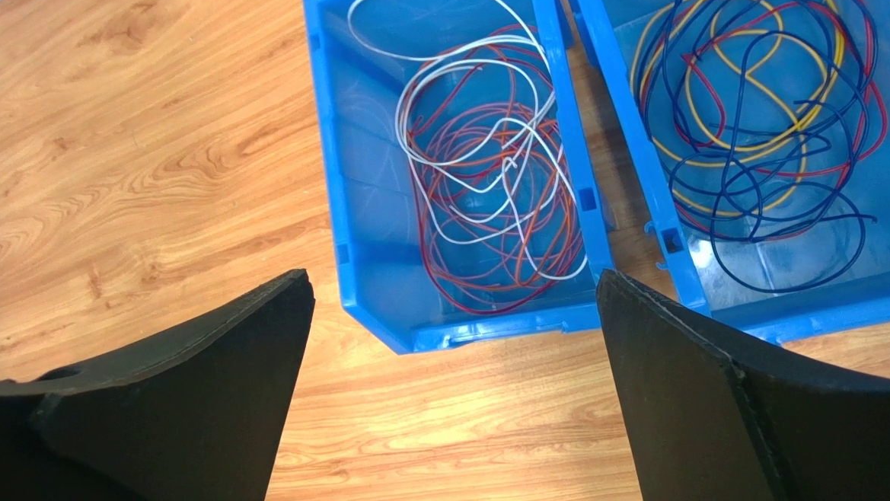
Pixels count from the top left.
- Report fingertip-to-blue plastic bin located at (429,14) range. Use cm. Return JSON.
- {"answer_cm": 24.0}
